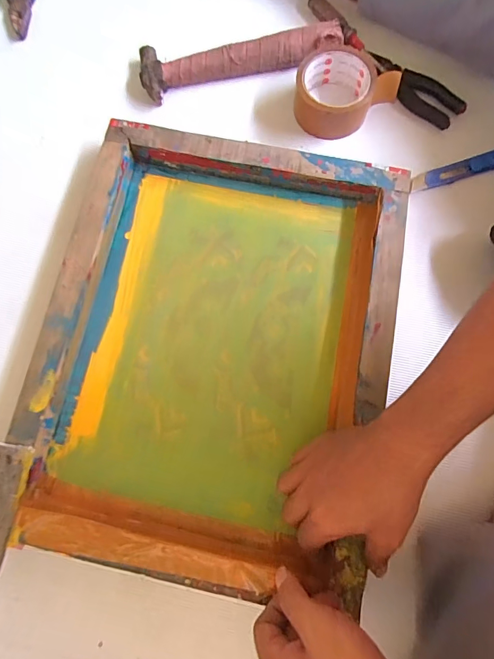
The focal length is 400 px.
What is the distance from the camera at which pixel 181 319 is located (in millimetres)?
447

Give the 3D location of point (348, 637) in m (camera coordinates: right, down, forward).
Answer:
(0.069, 0.210, 0.284)

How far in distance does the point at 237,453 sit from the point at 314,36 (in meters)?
0.500

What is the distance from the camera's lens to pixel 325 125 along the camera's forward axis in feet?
1.582

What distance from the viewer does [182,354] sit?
0.439m

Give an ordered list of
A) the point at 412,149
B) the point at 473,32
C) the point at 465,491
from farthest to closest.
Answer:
1. the point at 412,149
2. the point at 473,32
3. the point at 465,491

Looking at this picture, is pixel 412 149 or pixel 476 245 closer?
pixel 476 245

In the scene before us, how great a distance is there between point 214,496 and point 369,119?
0.500 meters

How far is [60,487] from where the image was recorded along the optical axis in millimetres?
418

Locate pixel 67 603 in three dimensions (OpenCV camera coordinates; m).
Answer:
(-0.179, 0.272, 0.409)

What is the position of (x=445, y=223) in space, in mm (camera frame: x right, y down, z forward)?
(236, -127, 480)

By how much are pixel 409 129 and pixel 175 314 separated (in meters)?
0.394

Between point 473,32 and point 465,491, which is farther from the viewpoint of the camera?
point 473,32

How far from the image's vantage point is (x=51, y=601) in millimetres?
408

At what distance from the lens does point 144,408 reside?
428 mm

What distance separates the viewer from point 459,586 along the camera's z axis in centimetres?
35.4

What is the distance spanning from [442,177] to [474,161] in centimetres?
4.0

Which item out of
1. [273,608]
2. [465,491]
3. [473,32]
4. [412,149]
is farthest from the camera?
[412,149]

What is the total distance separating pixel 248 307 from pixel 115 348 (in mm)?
154

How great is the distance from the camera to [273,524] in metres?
0.402

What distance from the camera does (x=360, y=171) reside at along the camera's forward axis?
456mm

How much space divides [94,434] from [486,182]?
530 mm
